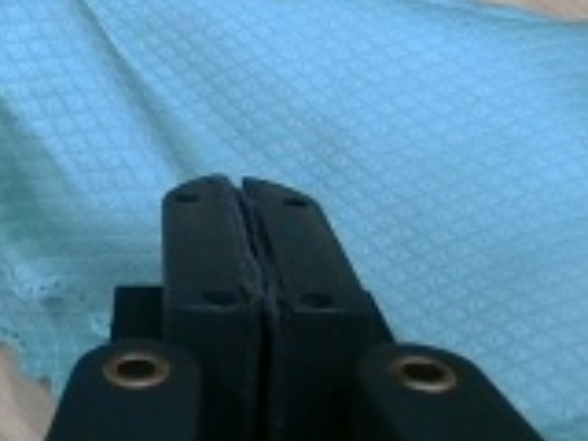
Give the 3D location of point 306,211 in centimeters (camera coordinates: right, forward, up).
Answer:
(0.1, 9.7, 0.1)

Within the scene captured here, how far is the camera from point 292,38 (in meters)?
0.14

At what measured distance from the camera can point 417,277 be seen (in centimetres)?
12.1

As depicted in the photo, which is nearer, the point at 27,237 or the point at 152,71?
the point at 27,237

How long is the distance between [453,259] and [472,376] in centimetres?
4.9

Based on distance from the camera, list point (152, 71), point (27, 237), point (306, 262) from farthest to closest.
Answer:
point (152, 71) → point (27, 237) → point (306, 262)

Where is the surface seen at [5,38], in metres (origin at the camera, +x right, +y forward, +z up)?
(-0.042, 0.111, 0.027)

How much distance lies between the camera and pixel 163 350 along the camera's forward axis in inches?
2.85

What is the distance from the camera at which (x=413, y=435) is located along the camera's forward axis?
6.6 centimetres

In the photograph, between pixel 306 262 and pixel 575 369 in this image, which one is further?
pixel 575 369

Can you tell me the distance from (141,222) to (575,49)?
8.0 centimetres

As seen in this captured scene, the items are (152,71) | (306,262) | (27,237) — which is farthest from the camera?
(152,71)

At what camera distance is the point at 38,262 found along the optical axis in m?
0.11

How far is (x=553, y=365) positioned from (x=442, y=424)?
0.05m

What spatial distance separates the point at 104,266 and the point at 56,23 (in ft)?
0.12

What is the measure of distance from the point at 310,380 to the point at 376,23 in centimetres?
7.8

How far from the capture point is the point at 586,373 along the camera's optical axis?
0.367ft

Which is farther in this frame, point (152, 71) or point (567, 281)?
point (152, 71)

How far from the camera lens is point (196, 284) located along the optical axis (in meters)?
0.08

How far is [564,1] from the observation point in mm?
178

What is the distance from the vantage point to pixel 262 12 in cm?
14.1

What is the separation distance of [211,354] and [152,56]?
0.08m

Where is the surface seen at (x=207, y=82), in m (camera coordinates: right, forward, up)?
(-0.015, 0.138, 0.024)
